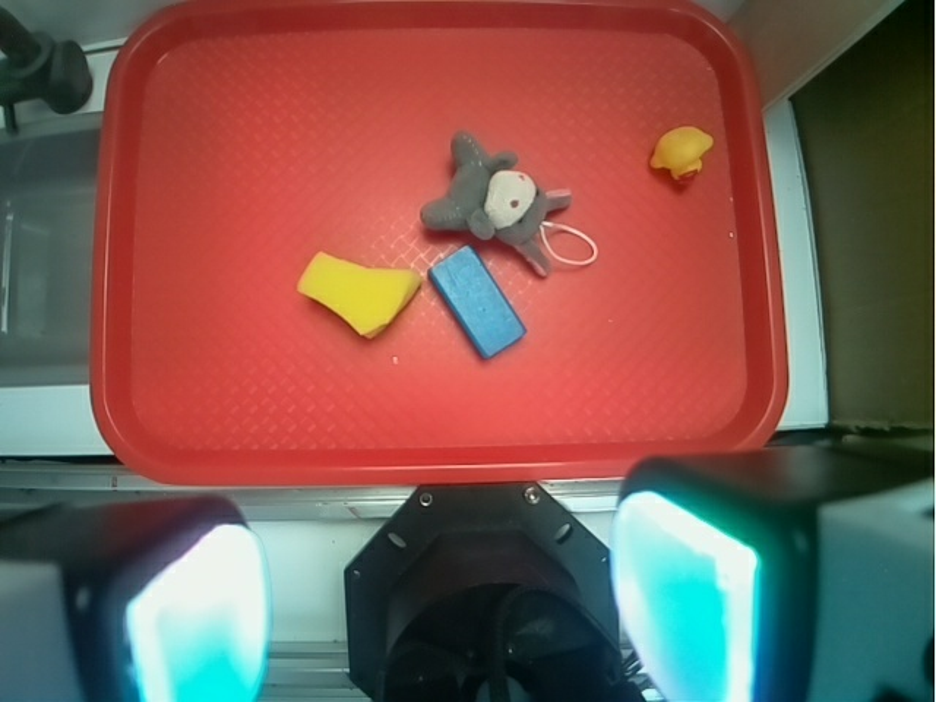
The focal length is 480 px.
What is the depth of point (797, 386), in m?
0.301
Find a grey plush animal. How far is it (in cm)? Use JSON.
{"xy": [490, 201], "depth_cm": 25.8}
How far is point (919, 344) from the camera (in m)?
0.238
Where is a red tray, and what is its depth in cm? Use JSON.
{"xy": [263, 410], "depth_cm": 28.1}
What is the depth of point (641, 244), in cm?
29.0
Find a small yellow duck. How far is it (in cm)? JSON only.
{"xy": [680, 151], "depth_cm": 27.2}
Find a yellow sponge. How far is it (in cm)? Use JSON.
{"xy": [360, 291], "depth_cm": 25.6}
